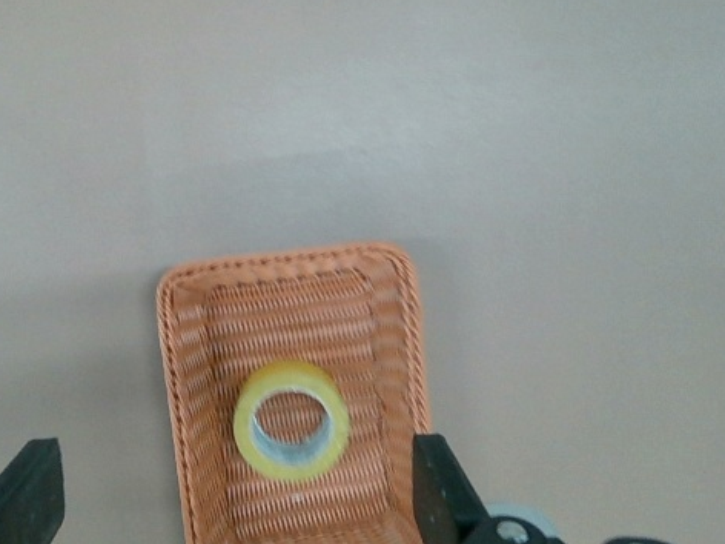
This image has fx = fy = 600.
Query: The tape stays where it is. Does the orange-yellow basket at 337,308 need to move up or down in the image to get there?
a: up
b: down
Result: b: down
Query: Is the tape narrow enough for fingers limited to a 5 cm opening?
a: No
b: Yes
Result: a: No
